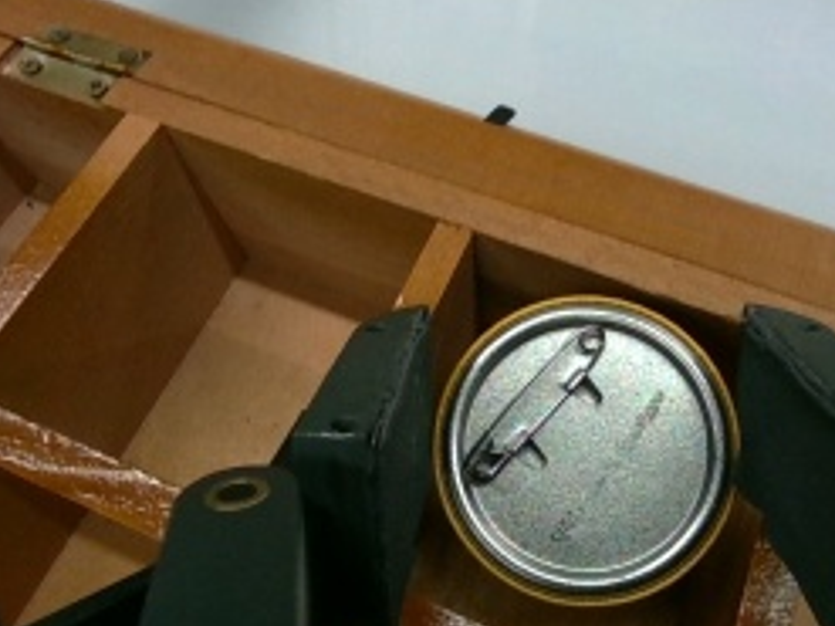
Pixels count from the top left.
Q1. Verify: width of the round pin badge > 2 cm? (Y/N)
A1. Y

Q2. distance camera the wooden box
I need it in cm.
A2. 13.6 cm

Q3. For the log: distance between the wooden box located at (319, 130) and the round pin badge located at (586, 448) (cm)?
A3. 8.3 cm

